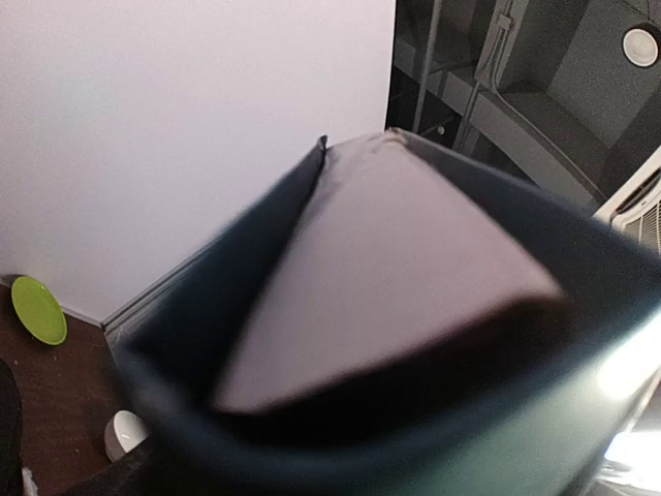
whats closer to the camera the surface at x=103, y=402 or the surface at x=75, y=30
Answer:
The surface at x=75, y=30
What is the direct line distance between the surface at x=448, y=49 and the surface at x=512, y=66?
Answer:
0.46 m
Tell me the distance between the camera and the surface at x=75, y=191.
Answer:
0.47 m
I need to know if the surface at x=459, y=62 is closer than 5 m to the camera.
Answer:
Yes
